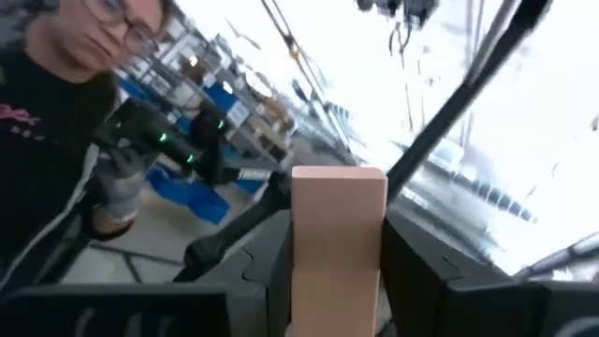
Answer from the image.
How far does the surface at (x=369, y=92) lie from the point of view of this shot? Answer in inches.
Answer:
The surface at (x=369, y=92) sits about 138.7 inches away.
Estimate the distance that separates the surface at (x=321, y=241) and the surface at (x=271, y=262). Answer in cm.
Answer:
4.0 centimeters or so.
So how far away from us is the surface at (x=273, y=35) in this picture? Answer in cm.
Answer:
Roughly 342.2 centimeters.
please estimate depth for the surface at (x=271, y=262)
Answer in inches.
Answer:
About 2.7 inches.
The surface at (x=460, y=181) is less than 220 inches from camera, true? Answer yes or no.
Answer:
yes
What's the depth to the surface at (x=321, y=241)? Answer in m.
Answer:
It's about 0.107 meters away.
